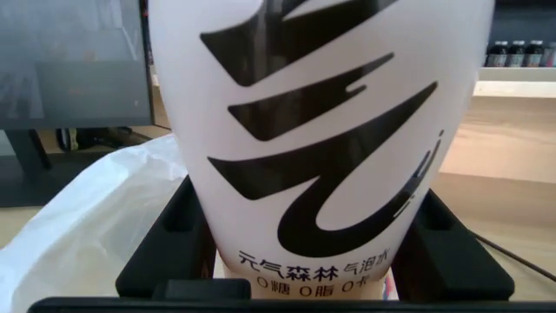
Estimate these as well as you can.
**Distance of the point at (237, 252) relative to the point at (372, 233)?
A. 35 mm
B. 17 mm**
A. 35 mm

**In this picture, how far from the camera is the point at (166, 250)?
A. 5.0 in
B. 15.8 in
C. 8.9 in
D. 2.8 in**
D. 2.8 in

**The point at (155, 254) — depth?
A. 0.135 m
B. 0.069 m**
B. 0.069 m

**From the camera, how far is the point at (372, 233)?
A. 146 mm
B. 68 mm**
B. 68 mm

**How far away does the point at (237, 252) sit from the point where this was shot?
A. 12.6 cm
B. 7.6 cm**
B. 7.6 cm

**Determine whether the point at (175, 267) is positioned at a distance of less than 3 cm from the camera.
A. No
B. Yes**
A. No

